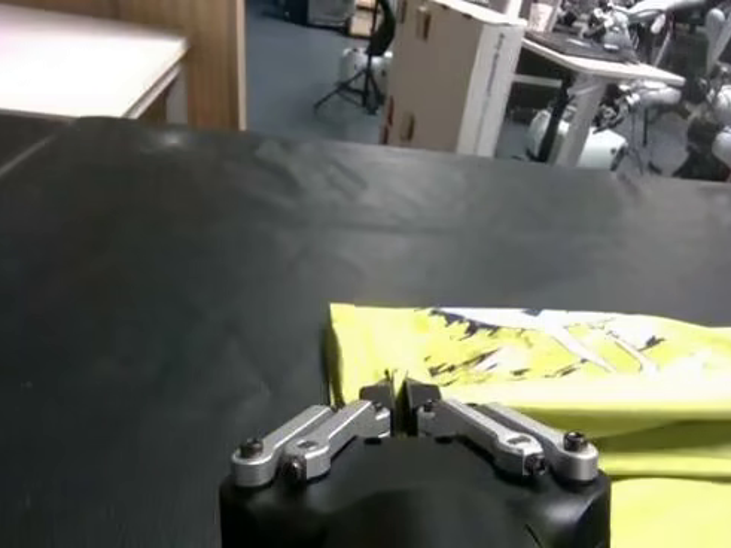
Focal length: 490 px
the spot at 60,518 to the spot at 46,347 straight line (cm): 11.1
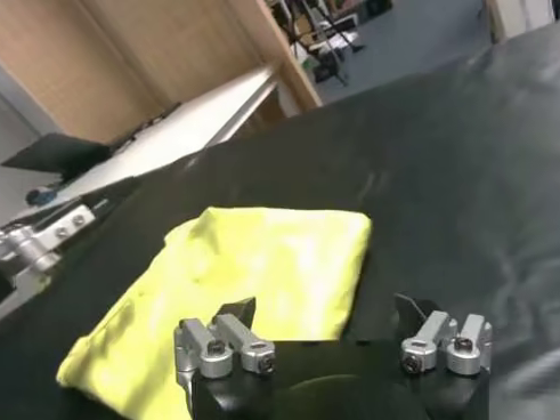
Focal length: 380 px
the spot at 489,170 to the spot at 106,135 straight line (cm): 220.3
